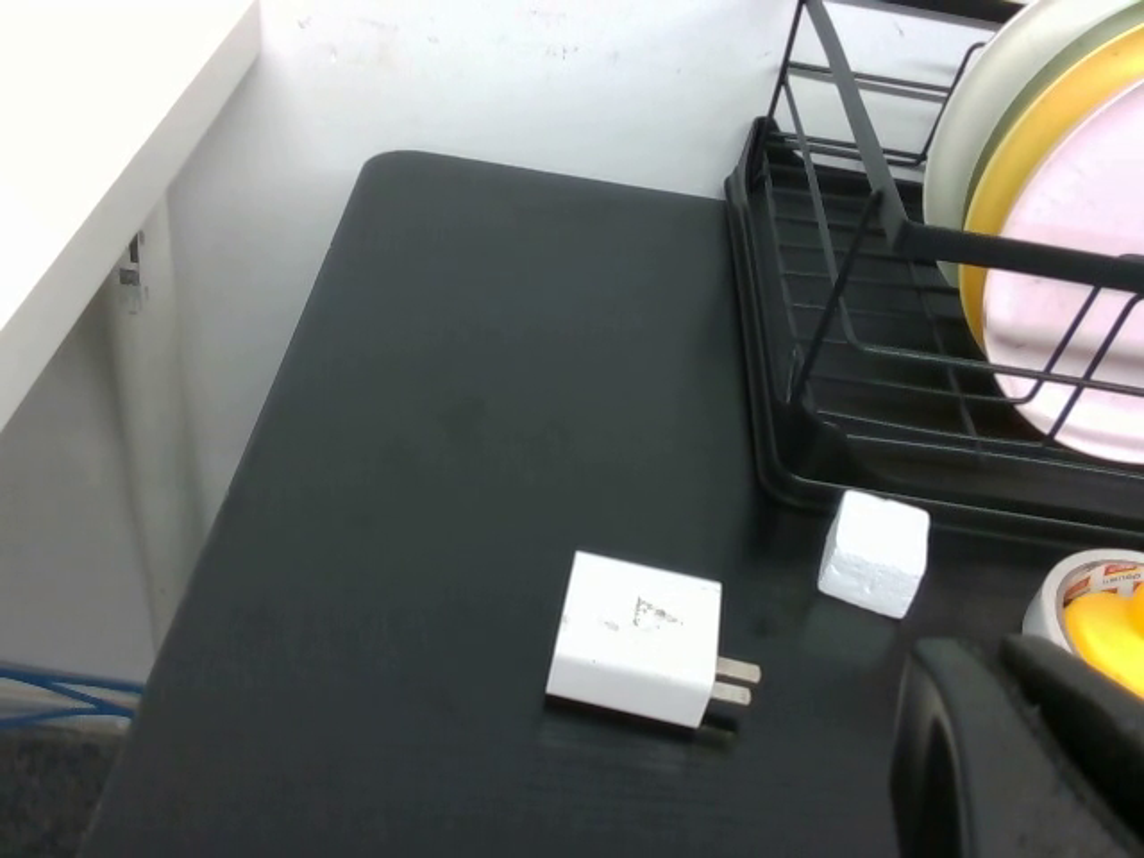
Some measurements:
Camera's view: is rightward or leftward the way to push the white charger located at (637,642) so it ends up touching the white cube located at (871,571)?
rightward
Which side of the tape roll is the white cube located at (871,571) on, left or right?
left
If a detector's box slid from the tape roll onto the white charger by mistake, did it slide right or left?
left
